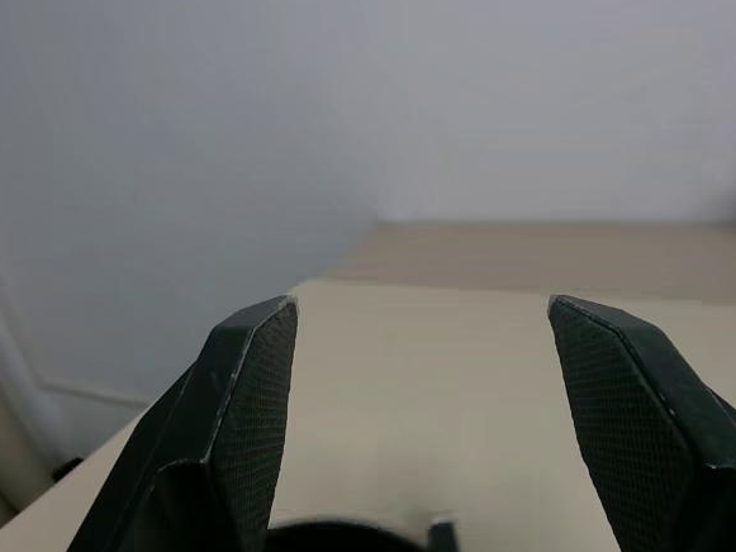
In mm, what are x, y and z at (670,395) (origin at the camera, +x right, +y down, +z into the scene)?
(39, 15, 63)

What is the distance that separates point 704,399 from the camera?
6.2 centimetres

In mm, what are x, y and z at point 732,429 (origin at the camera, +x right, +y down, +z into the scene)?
(44, 19, 59)

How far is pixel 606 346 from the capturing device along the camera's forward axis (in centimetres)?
7.6

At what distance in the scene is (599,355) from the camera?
7.9 cm

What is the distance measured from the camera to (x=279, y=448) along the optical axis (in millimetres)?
85

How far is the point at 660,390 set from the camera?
6.4 cm

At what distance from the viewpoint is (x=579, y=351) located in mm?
88

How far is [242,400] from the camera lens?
68 millimetres

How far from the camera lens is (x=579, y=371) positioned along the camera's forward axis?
0.291ft

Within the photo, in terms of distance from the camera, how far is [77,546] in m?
0.06

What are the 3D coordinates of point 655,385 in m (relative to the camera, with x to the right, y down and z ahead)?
(0.038, 0.014, 0.064)
